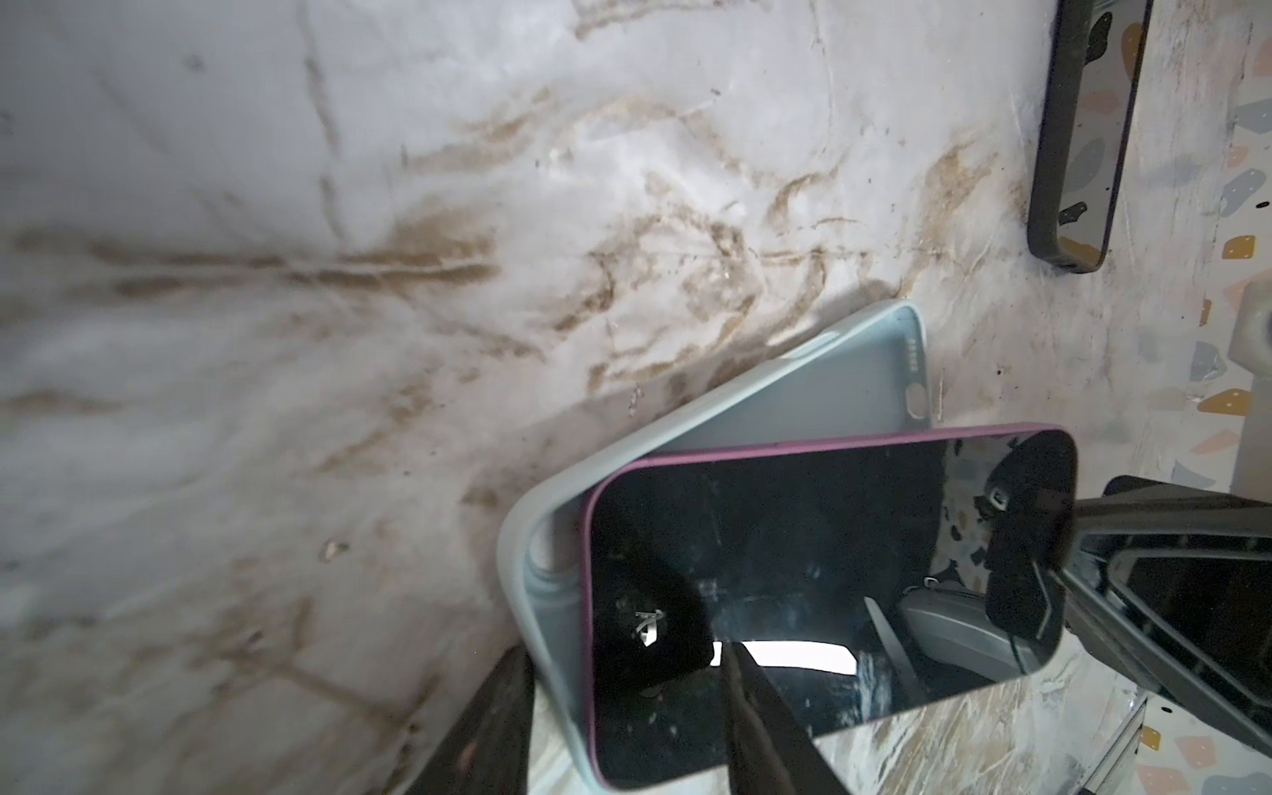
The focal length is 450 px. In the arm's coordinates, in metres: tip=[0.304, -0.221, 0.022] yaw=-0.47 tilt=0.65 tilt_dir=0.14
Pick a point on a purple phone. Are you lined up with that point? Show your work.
Purple phone: pixel (826, 584)
Spot straight below the gripper: (618, 672)
Offset right in the picture ≈ 0.055 m
Offset up in the picture ≈ 0.009 m
Picture right, in the arm's axes = (cos(yaw), sin(yaw)) = (cos(-0.47), sin(-0.47)) = (0.892, -0.453)
Picture up, in the arm's axes = (-sin(yaw), cos(yaw)) = (0.453, 0.892)
Move = offset right × picture right + offset up × picture up = 0.055 × (0.892, -0.453) + 0.009 × (0.453, 0.892) = (0.053, -0.017) m
Target = tip + move = (0.304, -0.221) + (0.053, -0.017) = (0.357, -0.238) m
Length of the move = √(0.053² + (-0.017)²) = 0.056 m
Lined up (within 0.02 m)? 0.056 ≥ 0.02, so no
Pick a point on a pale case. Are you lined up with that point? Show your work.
Pale case: pixel (826, 385)
Spot straight below the gripper: (618, 672)
Offset right in the picture ≈ 0.078 m
Offset up in the picture ≈ 0.054 m
Picture right, in the arm's axes = (cos(yaw), sin(yaw)) = (cos(-0.47), sin(-0.47)) = (0.892, -0.453)
Picture up, in the arm's axes = (-sin(yaw), cos(yaw)) = (0.453, 0.892)
Move = offset right × picture right + offset up × picture up = 0.078 × (0.892, -0.453) + 0.054 × (0.453, 0.892) = (0.094, 0.013) m
Target = tip + move = (0.304, -0.221) + (0.094, 0.013) = (0.398, -0.208) m
Length of the move = √(0.094² + 0.013²) = 0.095 m
Lined up (within 0.02 m)? 0.095 ≥ 0.02, so no
